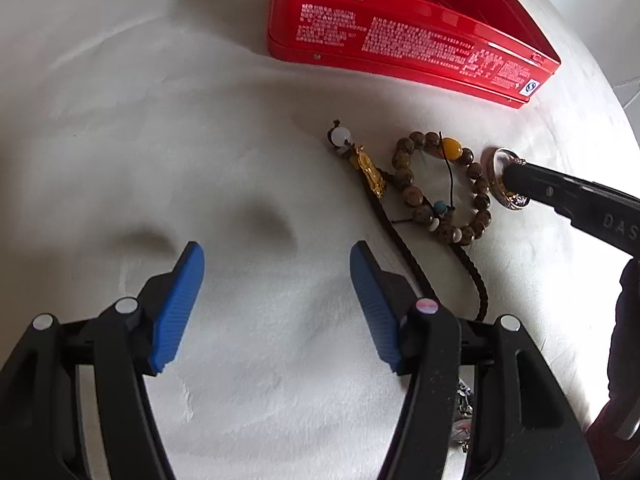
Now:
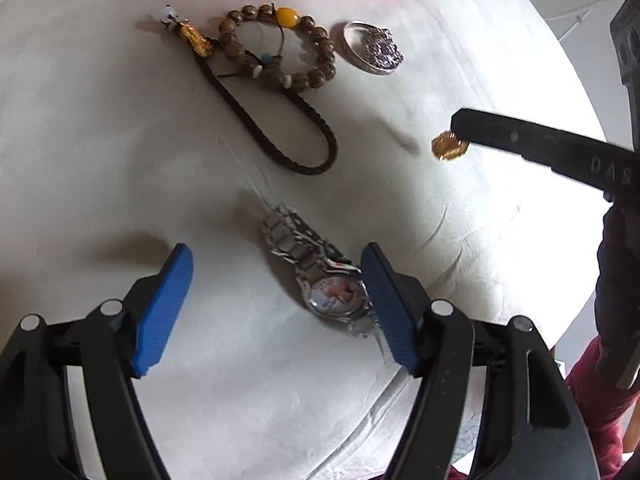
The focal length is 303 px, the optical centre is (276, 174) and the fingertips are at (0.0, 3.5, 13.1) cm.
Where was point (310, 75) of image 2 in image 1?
[473, 227]
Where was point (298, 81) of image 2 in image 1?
[466, 236]
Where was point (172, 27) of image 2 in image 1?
[342, 151]
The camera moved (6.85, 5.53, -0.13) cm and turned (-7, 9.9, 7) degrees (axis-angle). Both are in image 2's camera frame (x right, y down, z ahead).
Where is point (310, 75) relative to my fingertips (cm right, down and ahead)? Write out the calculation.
Same point in image 1: (473, 227)
Lens distortion: too large to triangulate
Depth by eye ≈ 16.7 cm
Right of the camera ≈ 1.9 cm
Down from the camera ≈ -5.7 cm
From the fingertips = (right, down, depth) − fingertips = (1.9, -5.7, 16.7) − (0.0, 3.5, 13.1) = (1.9, -9.2, 3.6) cm
Between the fingers? no
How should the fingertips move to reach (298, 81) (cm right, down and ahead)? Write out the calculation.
Same point in image 1: (466, 236)
Lens distortion: too large to triangulate
Depth by eye ≈ 16.0 cm
Right of the camera ≈ 1.2 cm
Down from the camera ≈ -5.1 cm
From the fingertips = (right, down, depth) − fingertips = (1.2, -5.1, 16.0) − (0.0, 3.5, 13.1) = (1.2, -8.6, 2.9) cm
Between the fingers? no
